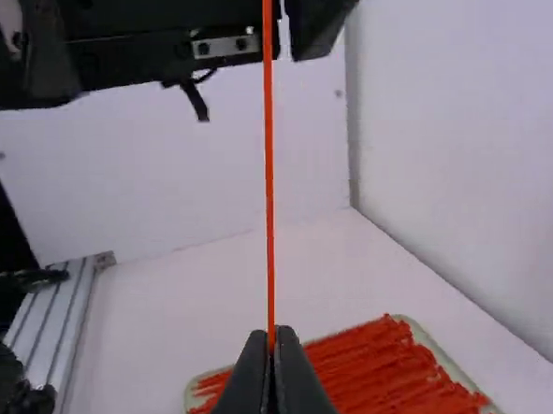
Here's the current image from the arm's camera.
- Camera-to-point at [439, 161] range? [centimetres] Round it.
- about 68 cm
- Depth ordering question: the point at [436, 84] in front of the point at [387, 38] relative to the camera? (yes/no)
- yes
- Tell me if the point at [216, 281] is beyond 40 cm from the camera. (yes/no)
- yes
